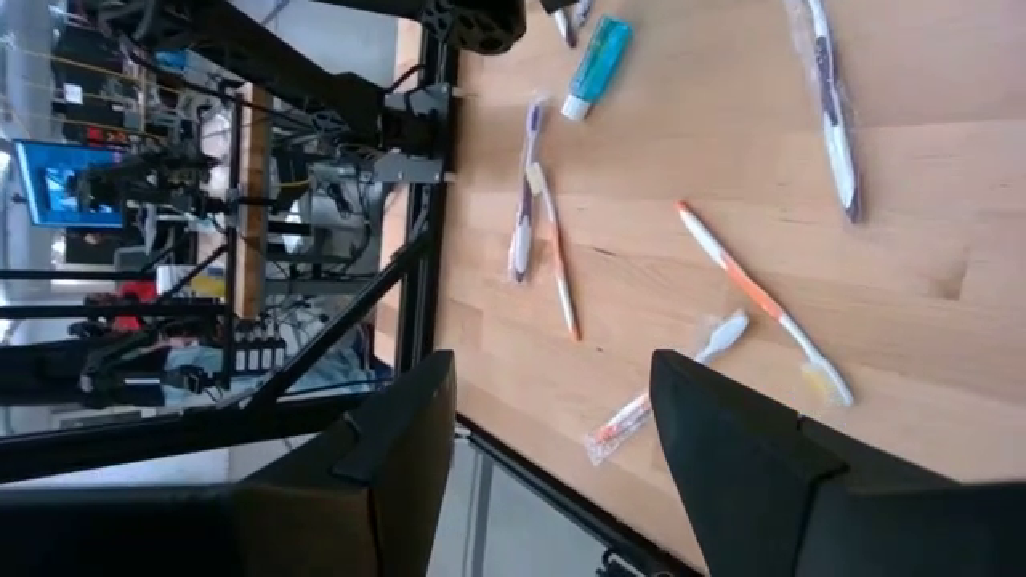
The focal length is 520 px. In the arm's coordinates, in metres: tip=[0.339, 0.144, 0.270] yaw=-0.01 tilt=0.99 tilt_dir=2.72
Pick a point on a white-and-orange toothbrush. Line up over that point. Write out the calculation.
White-and-orange toothbrush: at (821, 374)
Spot straight below the gripper: (959, 314)
Error right in the image ≈ -0.067 m
Error up in the image ≈ -0.043 m
Image right, in the arm's axes = (cos(yaw), sin(yaw)) = (cos(-0.01), sin(-0.01)) = (1.000, -0.010)
Image up, in the arm's axes = (-sin(yaw), cos(yaw)) = (0.010, 1.000)
Move = error right × image right + error up × image up = -0.067 × (1.000, -0.010) + (-0.043) × (0.010, 1.000) = (-0.067, -0.042) m
Target = tip + move = (0.339, 0.144) + (-0.067, -0.042) = (0.272, 0.102) m
Length of the move = √((-0.067)² + (-0.042)²) = 0.079 m
Already lined up (within 0.02 m)? 0.079 ≥ 0.02, so no
